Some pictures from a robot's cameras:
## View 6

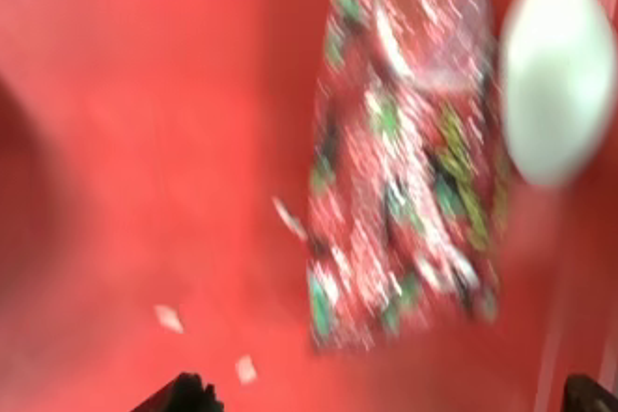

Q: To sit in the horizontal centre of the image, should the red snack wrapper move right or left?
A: Left.
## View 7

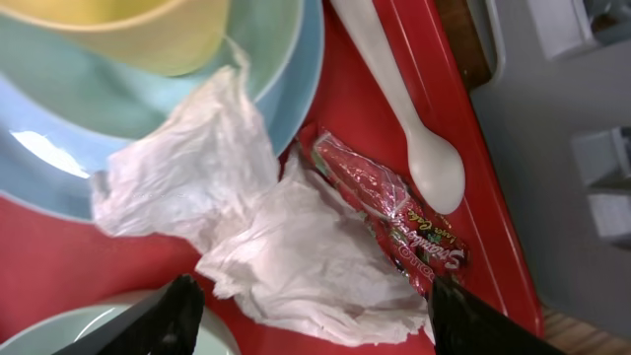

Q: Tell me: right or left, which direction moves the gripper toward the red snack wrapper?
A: Right.
